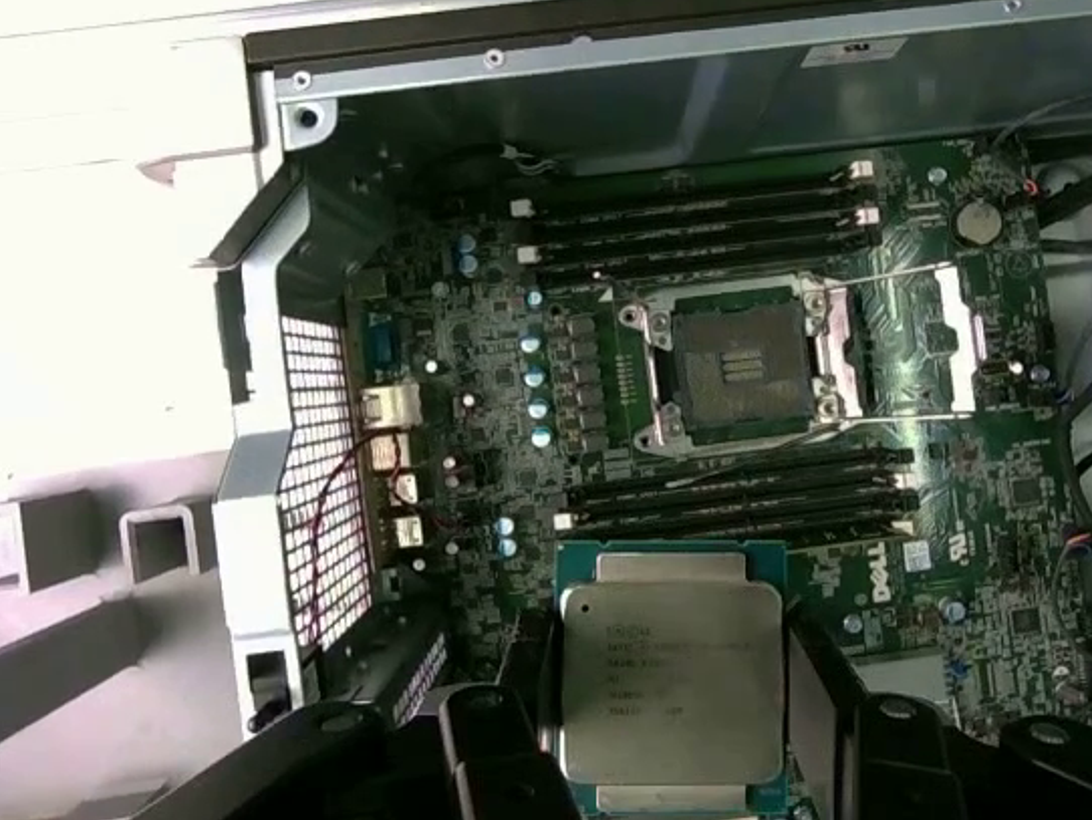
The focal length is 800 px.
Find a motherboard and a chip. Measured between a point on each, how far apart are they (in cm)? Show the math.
Motherboard: at (796, 351), depth ~ 35.2 cm
Chip: at (742, 361), depth ~ 35.3 cm
Offset in the image plane ~ 2.4 cm
Depth offset = 35.3 - 35.2 = 0.1 cm
Distance = sqrt(offset in the image plane**2 + depth offset**2) = sqrt(2.4**2 + 0.1**2) = 2.4 cm
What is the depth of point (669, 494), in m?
0.351
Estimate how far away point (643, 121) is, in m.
0.284
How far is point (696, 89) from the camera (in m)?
0.260
